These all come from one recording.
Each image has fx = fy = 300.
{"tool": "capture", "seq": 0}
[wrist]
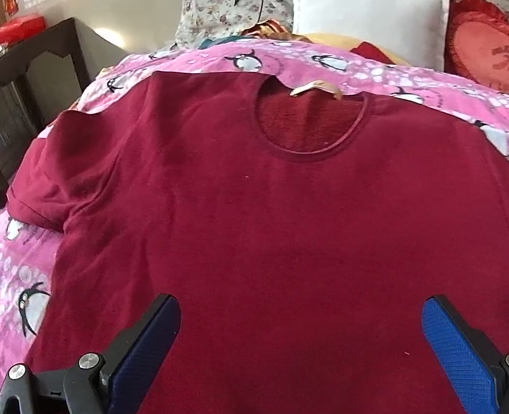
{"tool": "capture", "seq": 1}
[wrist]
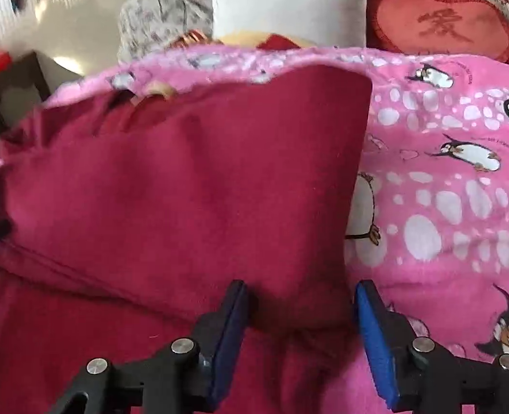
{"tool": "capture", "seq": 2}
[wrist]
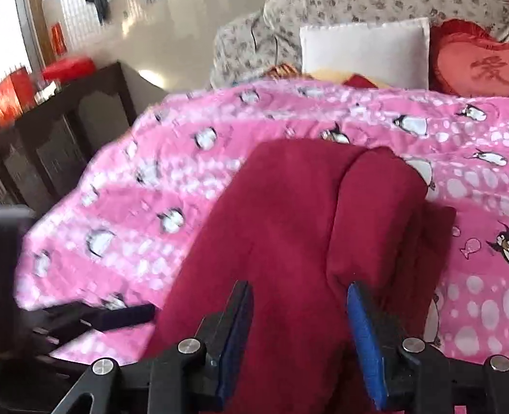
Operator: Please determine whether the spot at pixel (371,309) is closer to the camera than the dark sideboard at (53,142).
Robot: yep
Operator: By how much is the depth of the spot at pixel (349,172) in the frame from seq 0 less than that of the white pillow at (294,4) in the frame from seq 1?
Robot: 36.3 centimetres
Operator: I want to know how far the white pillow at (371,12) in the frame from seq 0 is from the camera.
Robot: 54.3 centimetres
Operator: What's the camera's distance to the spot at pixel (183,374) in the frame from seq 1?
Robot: 6.9 centimetres
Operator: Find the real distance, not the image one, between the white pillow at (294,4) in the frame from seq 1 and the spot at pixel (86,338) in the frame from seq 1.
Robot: 70.8 centimetres
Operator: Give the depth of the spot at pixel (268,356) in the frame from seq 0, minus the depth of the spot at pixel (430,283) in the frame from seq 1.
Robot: 4.4 centimetres
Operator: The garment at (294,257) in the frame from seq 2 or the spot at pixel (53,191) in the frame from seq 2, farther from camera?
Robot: the spot at pixel (53,191) in the frame from seq 2
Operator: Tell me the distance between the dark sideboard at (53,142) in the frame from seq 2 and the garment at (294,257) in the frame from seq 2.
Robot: 260.2 centimetres
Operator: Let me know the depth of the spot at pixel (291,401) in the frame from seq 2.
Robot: 12.2 centimetres
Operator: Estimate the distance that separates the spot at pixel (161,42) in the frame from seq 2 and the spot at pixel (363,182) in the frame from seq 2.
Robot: 167.7 centimetres
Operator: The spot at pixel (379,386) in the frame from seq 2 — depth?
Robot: 6.1 centimetres
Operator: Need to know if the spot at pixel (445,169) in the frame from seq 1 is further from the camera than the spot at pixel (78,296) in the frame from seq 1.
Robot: nope
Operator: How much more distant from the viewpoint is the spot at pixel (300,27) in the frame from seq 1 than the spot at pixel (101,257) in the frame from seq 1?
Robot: 39.6 centimetres
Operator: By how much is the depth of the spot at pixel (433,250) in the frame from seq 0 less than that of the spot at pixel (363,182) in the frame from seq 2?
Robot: 4.9 centimetres
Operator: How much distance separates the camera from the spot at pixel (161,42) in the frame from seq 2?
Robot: 145.6 centimetres
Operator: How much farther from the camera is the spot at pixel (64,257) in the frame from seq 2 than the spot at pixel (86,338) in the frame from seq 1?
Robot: 20.6 centimetres
